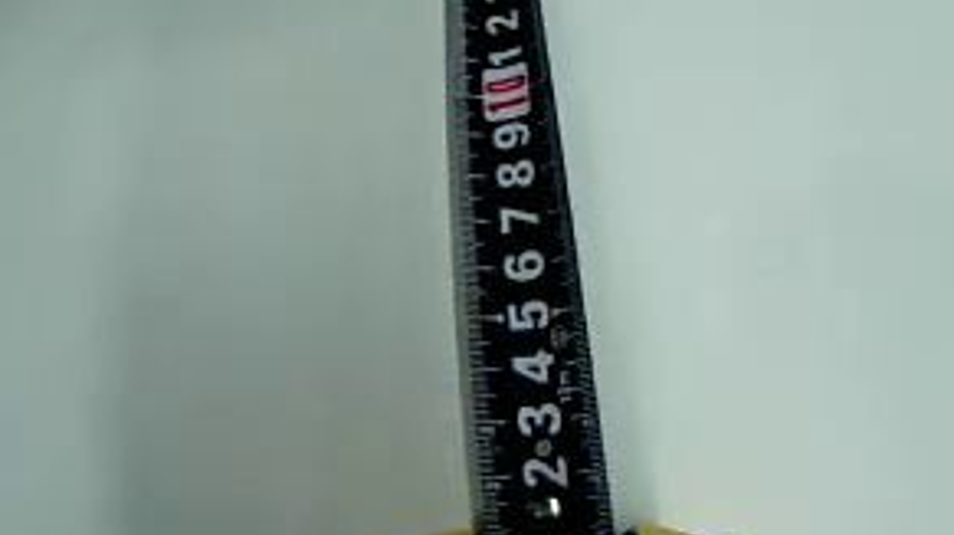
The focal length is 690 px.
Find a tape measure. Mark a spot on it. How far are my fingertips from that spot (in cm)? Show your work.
Where the fingertips would meet: pixel (580, 525), depth ≈ 12.5 cm
Tape measure: pixel (542, 497), depth ≈ 11.5 cm
Forward = object depth - fingertip depth = 11.5 - 12.5 = -1.0 cm
Right of the fingertips ≈ -0.7 cm
Down from the fingertips ≈ -1.1 cm
Straight-line distance = √(forward² + right² + down²) = √((-1.0)² + (-0.7)² + (-1.1)²) = 1.6 cm
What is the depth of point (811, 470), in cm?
13.2
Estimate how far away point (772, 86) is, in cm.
16.6
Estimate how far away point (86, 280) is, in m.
0.148
